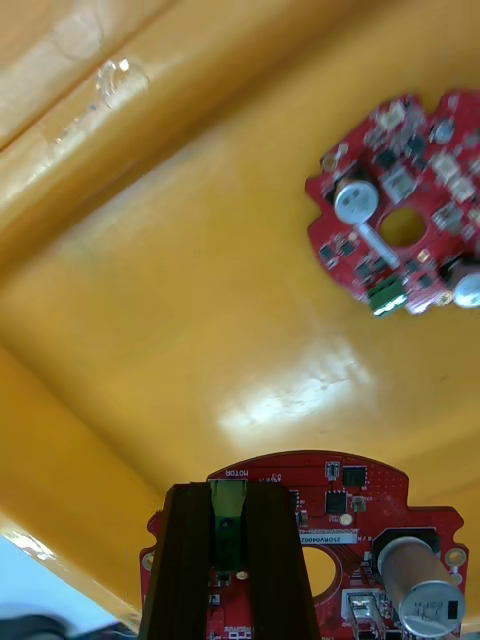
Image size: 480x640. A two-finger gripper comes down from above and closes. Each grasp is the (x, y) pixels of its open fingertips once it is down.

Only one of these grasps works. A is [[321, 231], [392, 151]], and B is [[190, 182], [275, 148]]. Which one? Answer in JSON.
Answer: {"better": "A", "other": "misses"}

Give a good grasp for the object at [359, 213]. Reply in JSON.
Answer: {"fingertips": [[307, 208], [402, 174]]}

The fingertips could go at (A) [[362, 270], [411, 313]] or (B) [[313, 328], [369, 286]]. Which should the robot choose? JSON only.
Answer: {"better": "A", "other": "finger_hits_object"}

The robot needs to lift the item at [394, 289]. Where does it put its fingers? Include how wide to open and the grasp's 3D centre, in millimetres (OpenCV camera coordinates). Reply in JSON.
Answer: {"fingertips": [[369, 268], [403, 316]], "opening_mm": 31, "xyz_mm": [72, -8, 180]}

